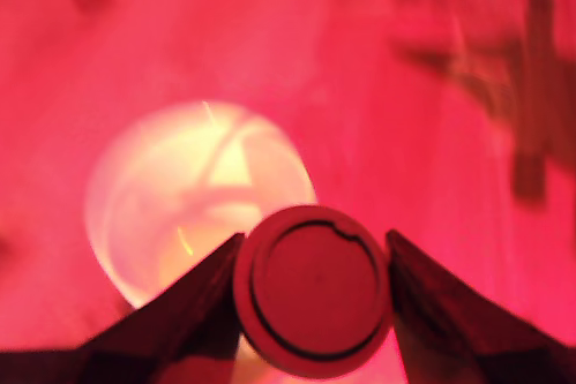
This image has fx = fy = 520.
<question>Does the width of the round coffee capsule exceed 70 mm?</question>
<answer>No.</answer>
